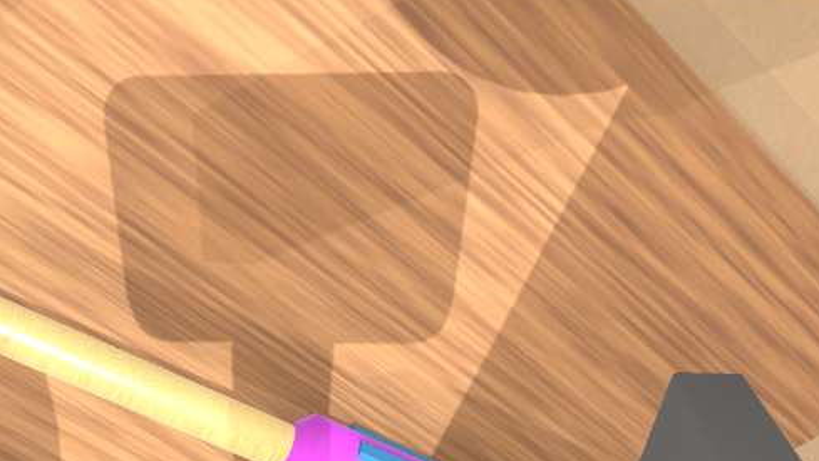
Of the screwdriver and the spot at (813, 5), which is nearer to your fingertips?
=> the screwdriver
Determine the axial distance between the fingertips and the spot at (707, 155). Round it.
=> ~1 inch
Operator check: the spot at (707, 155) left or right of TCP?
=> right
